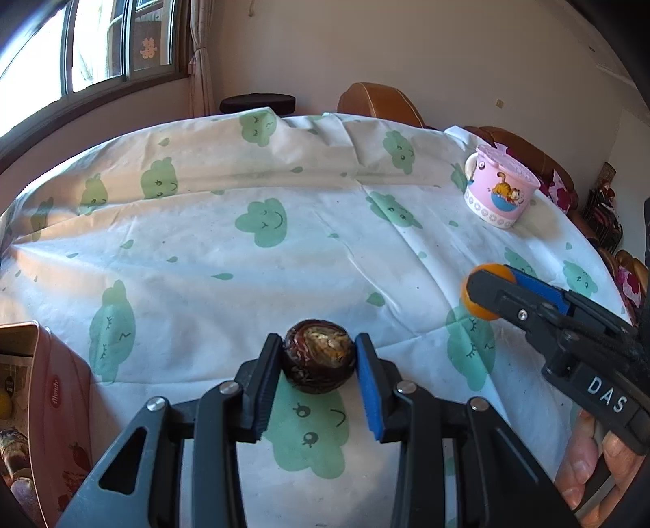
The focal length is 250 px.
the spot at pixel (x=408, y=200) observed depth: 255 millimeters
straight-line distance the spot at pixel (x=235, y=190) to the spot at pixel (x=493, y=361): 265 millimeters
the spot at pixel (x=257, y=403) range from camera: 72 millimeters
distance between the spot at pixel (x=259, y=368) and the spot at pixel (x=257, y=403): 18 millimeters
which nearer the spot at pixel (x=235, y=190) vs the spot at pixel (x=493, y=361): the spot at pixel (x=493, y=361)
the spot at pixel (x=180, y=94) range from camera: 1331 millimeters
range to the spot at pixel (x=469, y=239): 224 millimeters
